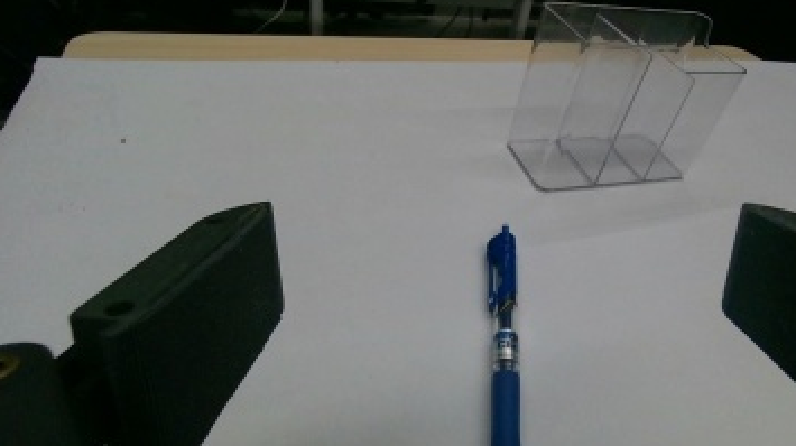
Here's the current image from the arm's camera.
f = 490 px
Q: Determine whether the organiser is narrower than 6 centimeters. Answer yes or no.
A: no
Q: Report the point-to-point distance between the blue pen near column 501, row 245 and the organiser near column 631, row 84. Measure in cm.
A: roughly 12.4 centimeters
Q: Looking at this photo, what's the depth of the blue pen? Measure in cm.
A: roughly 25.5 centimeters
Q: Work out how far the organiser is from the camera's viewpoint. Measure in cm.
A: roughly 28.2 centimeters
